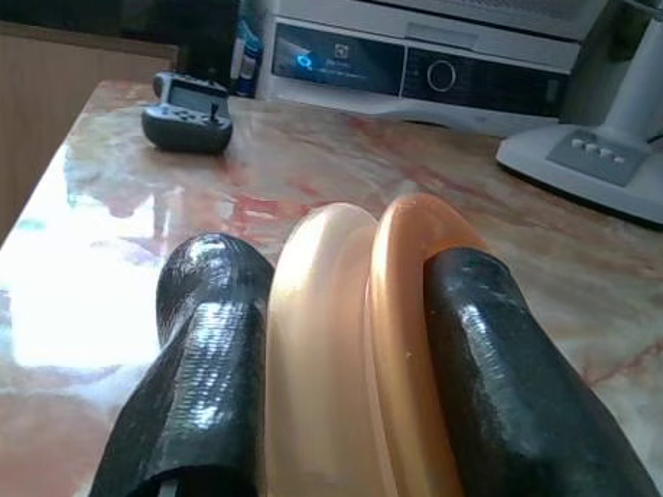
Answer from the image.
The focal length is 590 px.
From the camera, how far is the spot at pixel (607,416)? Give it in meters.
Somewhere near 0.062 m.
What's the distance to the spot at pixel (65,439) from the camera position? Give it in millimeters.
That's 239 mm.
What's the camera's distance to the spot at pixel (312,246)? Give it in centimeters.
Maybe 9.2 cm.
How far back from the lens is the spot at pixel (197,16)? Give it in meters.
It's about 0.878 m away.
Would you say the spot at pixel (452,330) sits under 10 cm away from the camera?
Yes
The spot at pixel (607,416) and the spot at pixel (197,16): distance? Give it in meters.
That's roughly 0.927 m.
